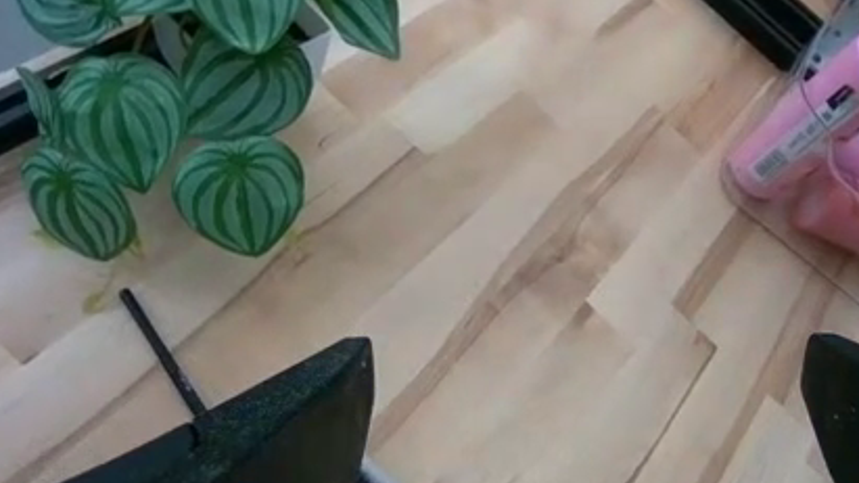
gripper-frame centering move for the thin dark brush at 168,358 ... left 18.3 cm, down 10.6 cm
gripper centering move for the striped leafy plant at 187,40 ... left 17.5 cm, up 3.7 cm
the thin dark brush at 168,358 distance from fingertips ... 28.2 cm
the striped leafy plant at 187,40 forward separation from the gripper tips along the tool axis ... 24.0 cm
